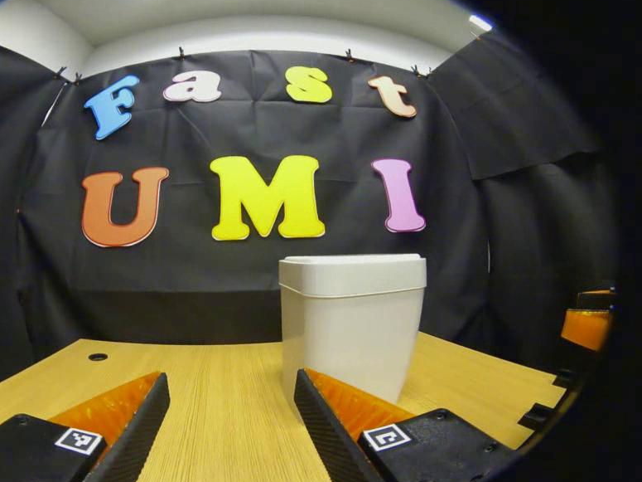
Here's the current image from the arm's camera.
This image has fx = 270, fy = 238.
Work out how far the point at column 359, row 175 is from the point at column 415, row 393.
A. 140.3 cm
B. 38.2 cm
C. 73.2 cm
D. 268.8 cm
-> C. 73.2 cm
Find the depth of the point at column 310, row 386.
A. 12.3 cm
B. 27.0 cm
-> A. 12.3 cm
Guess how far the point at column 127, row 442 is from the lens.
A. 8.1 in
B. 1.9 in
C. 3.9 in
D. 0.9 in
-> B. 1.9 in
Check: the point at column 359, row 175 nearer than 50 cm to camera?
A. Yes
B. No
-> B. No
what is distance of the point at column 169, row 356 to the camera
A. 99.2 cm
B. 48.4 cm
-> B. 48.4 cm
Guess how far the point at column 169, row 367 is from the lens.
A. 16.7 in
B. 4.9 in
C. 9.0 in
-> A. 16.7 in
